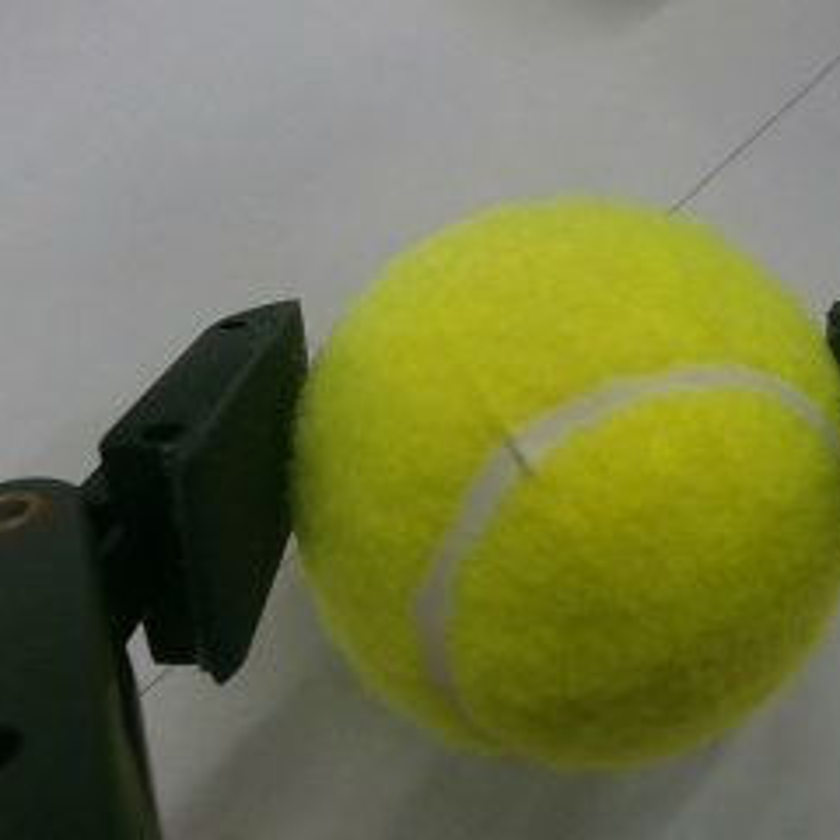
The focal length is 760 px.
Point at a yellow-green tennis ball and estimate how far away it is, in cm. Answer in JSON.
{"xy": [572, 470], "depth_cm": 6.0}
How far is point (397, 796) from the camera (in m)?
0.107
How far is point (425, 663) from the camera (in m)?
0.068
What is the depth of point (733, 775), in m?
0.114
